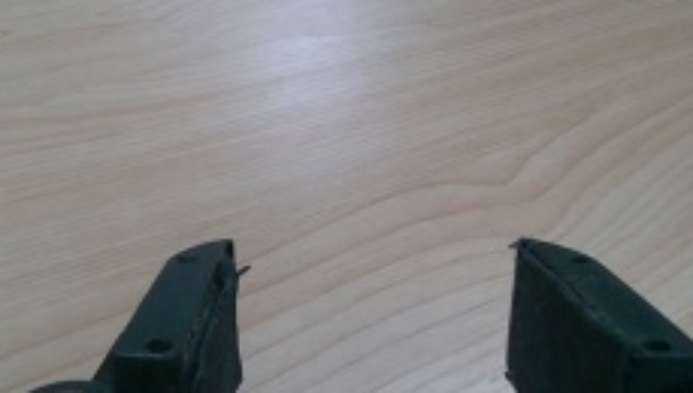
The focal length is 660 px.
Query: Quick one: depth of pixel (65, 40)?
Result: around 10.6 inches
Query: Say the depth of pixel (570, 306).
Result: around 3.3 inches
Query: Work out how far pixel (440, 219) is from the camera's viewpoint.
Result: around 9.0 inches
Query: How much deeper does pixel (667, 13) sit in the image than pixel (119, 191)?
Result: around 4.9 inches
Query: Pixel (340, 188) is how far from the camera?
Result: around 9.1 inches
